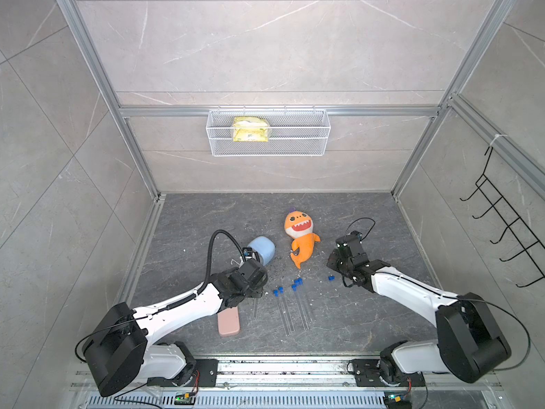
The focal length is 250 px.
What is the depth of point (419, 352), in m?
0.557
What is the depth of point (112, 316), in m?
0.440
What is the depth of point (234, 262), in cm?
99.8
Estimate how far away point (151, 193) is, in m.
1.241
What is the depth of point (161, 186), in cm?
124.8
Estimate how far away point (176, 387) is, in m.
0.721
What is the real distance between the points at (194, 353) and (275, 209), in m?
0.654
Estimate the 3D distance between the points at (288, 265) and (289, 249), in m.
0.072
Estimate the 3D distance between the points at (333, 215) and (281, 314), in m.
0.510
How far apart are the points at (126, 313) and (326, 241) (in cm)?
79.9
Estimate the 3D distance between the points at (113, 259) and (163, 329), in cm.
61.1
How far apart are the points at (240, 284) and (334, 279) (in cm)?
45.1
